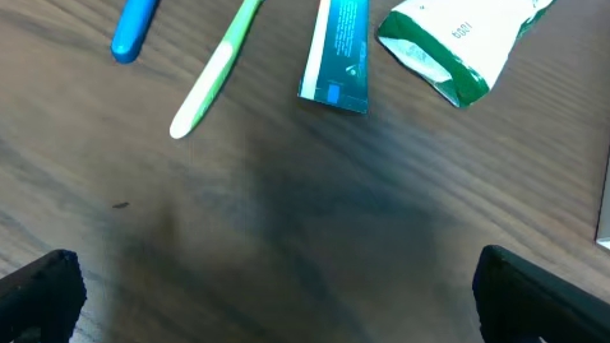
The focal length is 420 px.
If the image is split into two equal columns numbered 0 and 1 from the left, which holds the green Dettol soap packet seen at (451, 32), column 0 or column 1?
column 1
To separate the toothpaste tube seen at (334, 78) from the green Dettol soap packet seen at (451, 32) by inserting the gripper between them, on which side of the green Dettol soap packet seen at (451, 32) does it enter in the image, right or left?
left
